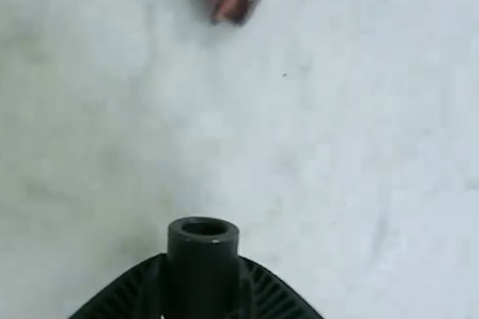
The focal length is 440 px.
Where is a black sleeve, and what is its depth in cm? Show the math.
Pixel: (202, 299)
Opposite edges: (168, 287), (239, 293)
Span in the image = sqrt((239 - 168)^2 + (293 - 287)^2) = 71 px
Actual span: about 1.9 cm
Distance = focal length * actual span / span in the image = 440 * 1.9 / 71 = 11.8 cm
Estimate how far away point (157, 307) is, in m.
0.119
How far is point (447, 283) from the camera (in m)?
0.156
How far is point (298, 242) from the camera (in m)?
0.152
